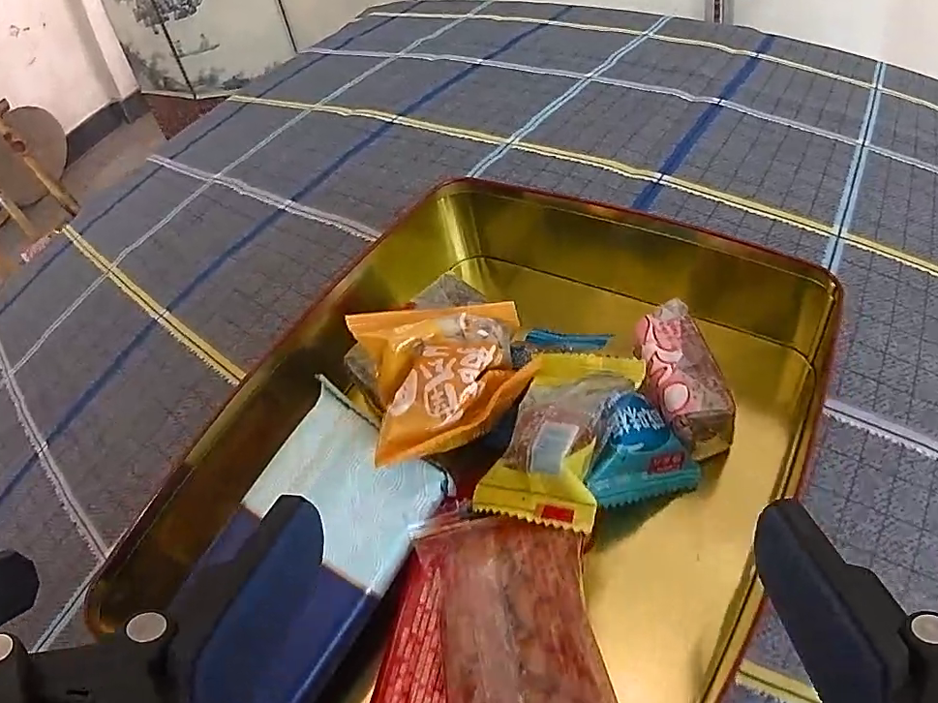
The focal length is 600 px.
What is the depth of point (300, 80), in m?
0.512
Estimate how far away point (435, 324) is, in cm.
19.7
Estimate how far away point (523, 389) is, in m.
0.197
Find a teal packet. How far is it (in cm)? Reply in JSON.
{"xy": [636, 448], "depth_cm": 18.5}
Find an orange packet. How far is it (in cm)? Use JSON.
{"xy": [442, 390], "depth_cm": 18.0}
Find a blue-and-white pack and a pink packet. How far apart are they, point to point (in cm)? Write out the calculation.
Blue-and-white pack: at (341, 526), depth ≈ 17.2 cm
Pink packet: at (684, 376), depth ≈ 19.3 cm
Offset in the image plane ≈ 11.9 cm
Depth offset = 19.3 - 17.2 = 2.1 cm
Straight-line distance = sqrt(offset in the image plane^2 + depth offset^2) = sqrt(11.9^2 + 2.1^2) = 12.1 cm
